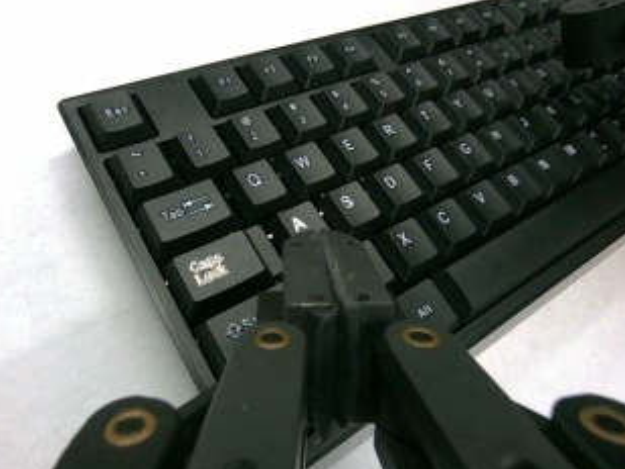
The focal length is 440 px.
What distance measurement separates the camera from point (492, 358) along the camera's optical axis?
14.9cm

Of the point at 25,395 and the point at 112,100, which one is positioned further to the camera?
the point at 112,100

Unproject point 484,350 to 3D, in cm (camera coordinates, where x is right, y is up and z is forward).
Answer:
(5.7, -3.9, 15.0)

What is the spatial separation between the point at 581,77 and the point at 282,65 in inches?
5.85

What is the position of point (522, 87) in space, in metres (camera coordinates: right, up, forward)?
(0.090, 0.063, 0.195)

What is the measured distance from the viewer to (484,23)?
213 millimetres

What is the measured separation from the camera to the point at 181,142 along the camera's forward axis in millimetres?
133

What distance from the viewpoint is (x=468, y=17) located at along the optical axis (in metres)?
0.211

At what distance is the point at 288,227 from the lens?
0.426 ft

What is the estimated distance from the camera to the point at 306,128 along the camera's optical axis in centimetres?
14.9

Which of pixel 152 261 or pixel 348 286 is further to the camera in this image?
pixel 152 261

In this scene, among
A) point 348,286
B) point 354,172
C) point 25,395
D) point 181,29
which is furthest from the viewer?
point 181,29

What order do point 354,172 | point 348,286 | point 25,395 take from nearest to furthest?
point 348,286, point 25,395, point 354,172

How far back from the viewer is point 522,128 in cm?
18.3

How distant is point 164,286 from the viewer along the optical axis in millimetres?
114

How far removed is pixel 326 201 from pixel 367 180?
0.019 m

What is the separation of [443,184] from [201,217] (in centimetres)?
8.4

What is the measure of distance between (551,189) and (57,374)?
0.176 meters

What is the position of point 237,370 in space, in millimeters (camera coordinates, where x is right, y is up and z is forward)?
(-11, -19, 62)

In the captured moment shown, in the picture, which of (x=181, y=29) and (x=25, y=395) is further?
(x=181, y=29)

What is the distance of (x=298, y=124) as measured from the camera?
0.149 metres

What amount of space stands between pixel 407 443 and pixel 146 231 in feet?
0.287

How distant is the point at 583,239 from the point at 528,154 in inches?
1.57
